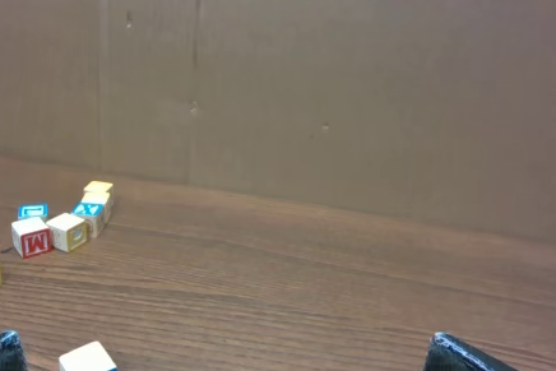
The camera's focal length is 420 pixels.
the pale block at pixel (28,230) how wide
Use meters.
=> 0.038 m.
what is distance of the small cube at pixel (88,370) to the camera
Use meters.
=> 0.276 m.
Is the breadth of the yellow-faced cube at pixel (68,226) smaller than 0.09 m?
=> Yes.
Where along the depth axis is the pale block at pixel (28,230), counting from the camera (meters)?
=> 0.431 m.
How distant is the small cube at pixel (88,370) from the pale block at pixel (28,230) (meters)?
=> 0.209 m.
